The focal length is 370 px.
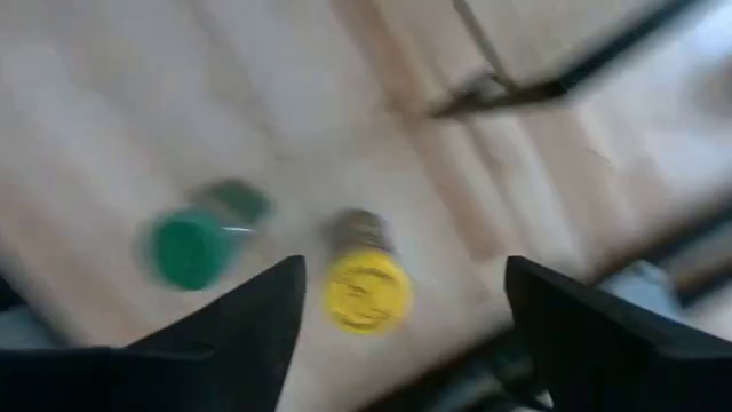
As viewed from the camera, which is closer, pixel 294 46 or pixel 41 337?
pixel 294 46

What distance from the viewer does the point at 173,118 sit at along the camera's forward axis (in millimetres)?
276

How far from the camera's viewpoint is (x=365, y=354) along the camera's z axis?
0.331 m

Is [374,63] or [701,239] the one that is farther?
[701,239]

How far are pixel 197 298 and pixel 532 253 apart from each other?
289mm

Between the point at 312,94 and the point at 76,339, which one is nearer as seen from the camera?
the point at 312,94

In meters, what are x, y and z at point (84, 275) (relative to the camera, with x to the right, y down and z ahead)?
(-0.233, 0.054, 0.296)

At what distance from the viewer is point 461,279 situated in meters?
0.322

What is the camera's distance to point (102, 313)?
30.4cm

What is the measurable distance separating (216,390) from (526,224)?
0.303 metres

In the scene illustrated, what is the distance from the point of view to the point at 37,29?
25.7 cm

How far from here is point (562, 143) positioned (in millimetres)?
303

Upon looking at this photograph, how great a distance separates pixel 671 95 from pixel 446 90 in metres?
0.189

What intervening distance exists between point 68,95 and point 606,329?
0.348 meters

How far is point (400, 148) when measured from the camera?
0.294m

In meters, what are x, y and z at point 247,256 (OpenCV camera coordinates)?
(-0.102, 0.040, 0.303)

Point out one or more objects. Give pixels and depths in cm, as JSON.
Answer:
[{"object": "yellow jar", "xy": [366, 288], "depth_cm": 20.2}]

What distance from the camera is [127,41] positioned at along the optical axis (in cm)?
26.3
